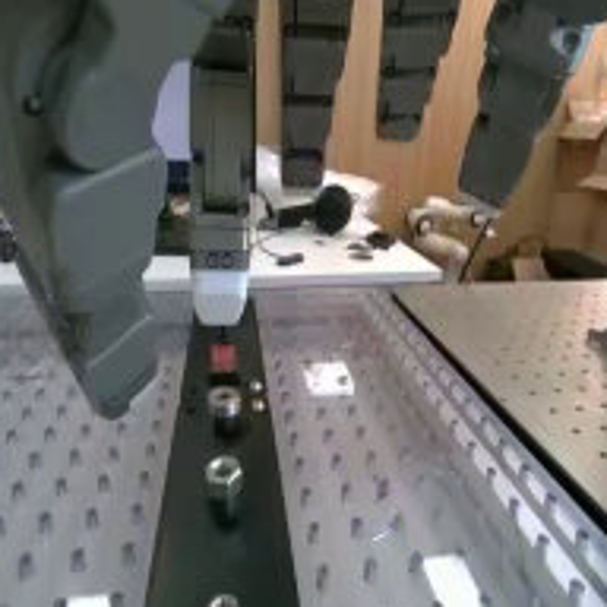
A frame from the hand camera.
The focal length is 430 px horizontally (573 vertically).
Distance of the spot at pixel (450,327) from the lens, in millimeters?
493 mm.
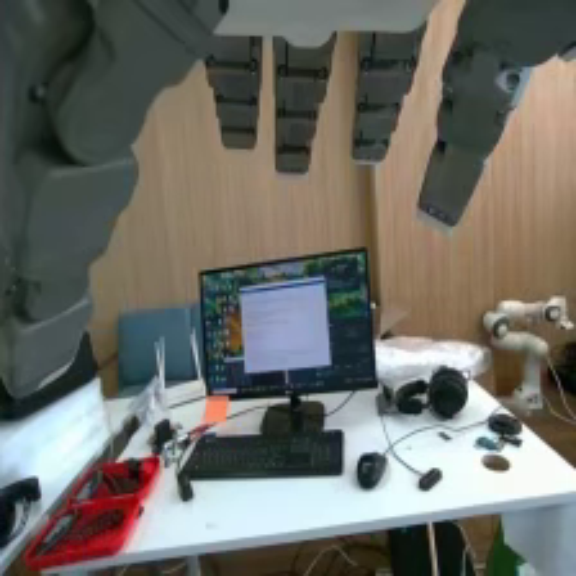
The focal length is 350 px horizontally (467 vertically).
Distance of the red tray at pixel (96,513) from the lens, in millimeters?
851 mm.
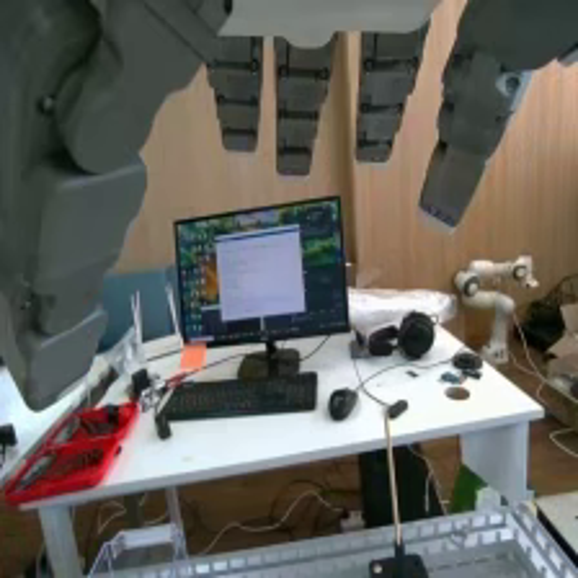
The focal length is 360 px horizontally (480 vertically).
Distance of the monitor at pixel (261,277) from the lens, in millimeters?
1126 mm.
